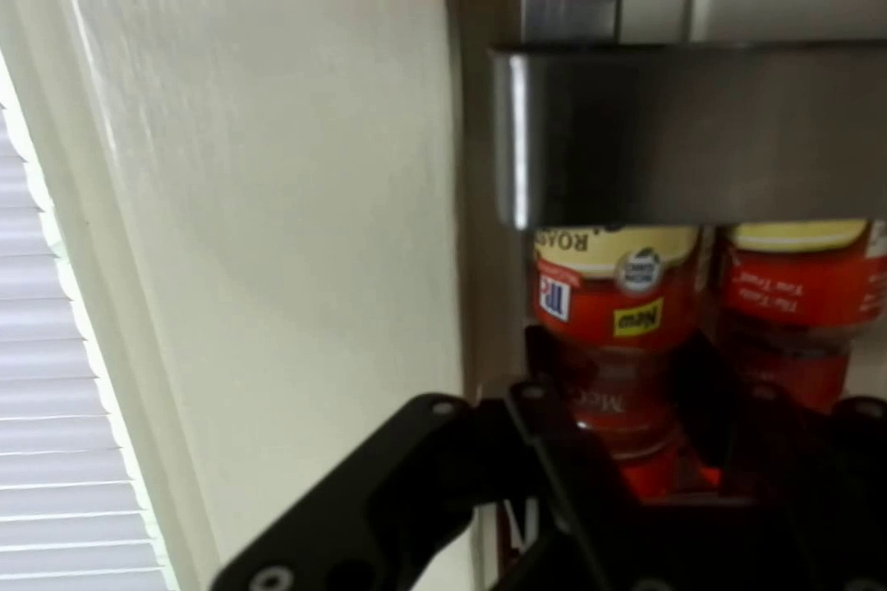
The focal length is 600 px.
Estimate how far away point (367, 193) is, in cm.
15.0
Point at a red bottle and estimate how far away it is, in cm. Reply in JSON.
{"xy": [618, 300], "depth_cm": 13.9}
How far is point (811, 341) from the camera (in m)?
0.146
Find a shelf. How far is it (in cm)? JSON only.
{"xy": [756, 136], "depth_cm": 8.7}
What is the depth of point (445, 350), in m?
0.171
